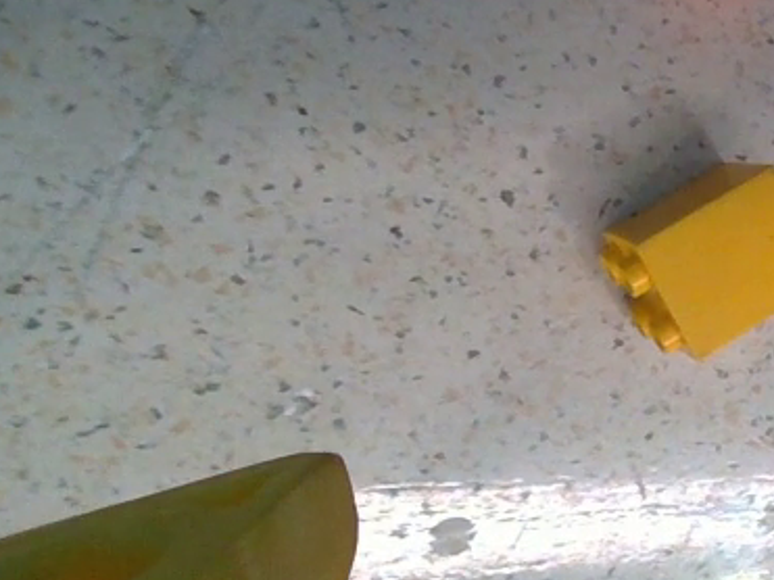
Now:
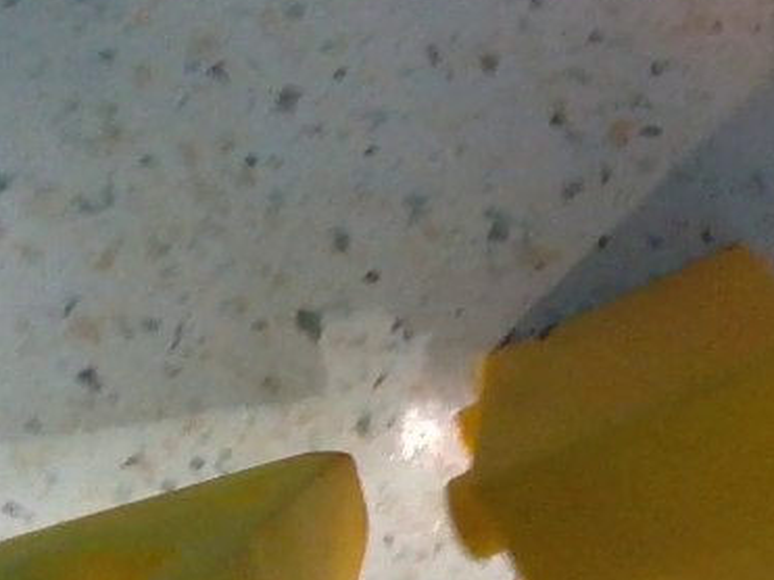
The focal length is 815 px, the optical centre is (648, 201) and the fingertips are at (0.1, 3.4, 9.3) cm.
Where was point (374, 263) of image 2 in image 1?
[539, 163]
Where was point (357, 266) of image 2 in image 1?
[531, 164]
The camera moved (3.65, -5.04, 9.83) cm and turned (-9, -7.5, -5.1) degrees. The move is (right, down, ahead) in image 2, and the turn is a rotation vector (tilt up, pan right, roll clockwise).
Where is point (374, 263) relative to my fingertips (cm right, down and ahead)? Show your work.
In image 1: (539, 163)
Lens distortion: small
With the camera's turn undone = (539, 163) rotated by (9, 7.5, 5.1) degrees = (655, 29)
Disparity in x = 655 - 374 = 281 px
Pixels from centre = 655 - 648 = 7 px
Depth = (focal length × move right - pixels from centre × move ahead) / disparity = (815 × 3.65 - 7 × 9.83) / 281 = (2974.75 - 68.81) / 281 = 2905.94 / 281 = 10.3 cm
Right of the camera = (x - centre x) × depth / focal length = (374 - 648) × 10.3 / 815 = -3.5 cm
Down from the camera = (y - centre y) × depth / focal length = (263 - 201) × 10.3 / 815 = 0.8 cm
From the fingertips = (right, down, depth) - fingertips = (-3.5, 0.8, 10.3) - (0.1, 3.4, 9.3) = (-3.6, -2.6, 1.0) cm
Between the fingers? no
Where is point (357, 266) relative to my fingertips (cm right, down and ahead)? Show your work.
In image 1: (531, 164)
Lens distortion: small
With the camera's turn undone = (531, 164) rotated by (9, 7.5, 5.1) degrees = (647, 29)
Disparity in x = 647 - 357 = 290 px
Pixels from centre = 647 - 648 = -1 px
Depth = (focal length × move right - pixels from centre × move ahead) / disparity = (815 × 3.65 - (-1) × 9.83) / 290 = (2974.75 - (-9.83)) / 290 = 2984.58 / 290 = 10.3 cm
Right of the camera = (x - centre x) × depth / focal length = (357 - 648) × 10.3 / 815 = -3.7 cm
Down from the camera = (y - centre y) × depth / focal length = (266 - 201) × 10.3 / 815 = 0.8 cm
From the fingertips = (right, down, depth) - fingertips = (-3.7, 0.8, 10.3) - (0.1, 3.4, 9.3) = (-3.8, -2.6, 1.0) cm
Between the fingers? no
